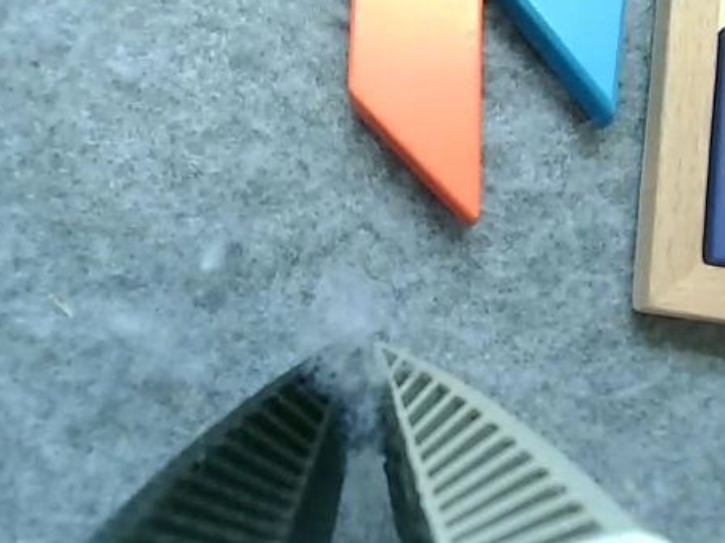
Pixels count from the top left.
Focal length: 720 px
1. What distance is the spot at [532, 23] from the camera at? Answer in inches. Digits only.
5.4
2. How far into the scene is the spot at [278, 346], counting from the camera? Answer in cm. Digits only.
13.8
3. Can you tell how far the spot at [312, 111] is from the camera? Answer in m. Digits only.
0.143
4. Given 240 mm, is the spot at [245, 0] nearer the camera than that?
Yes
